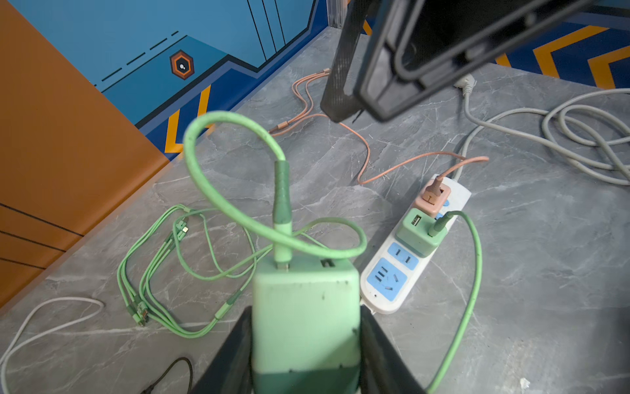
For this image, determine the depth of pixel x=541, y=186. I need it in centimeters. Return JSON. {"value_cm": 30.7}
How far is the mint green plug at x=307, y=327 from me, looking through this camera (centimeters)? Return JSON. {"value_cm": 7.9}
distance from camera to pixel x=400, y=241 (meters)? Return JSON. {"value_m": 0.273}
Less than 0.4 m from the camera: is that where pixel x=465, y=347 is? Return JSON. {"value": true}
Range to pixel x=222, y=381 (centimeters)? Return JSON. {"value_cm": 6.0}
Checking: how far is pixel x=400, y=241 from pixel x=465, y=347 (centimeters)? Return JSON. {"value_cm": 11.9}
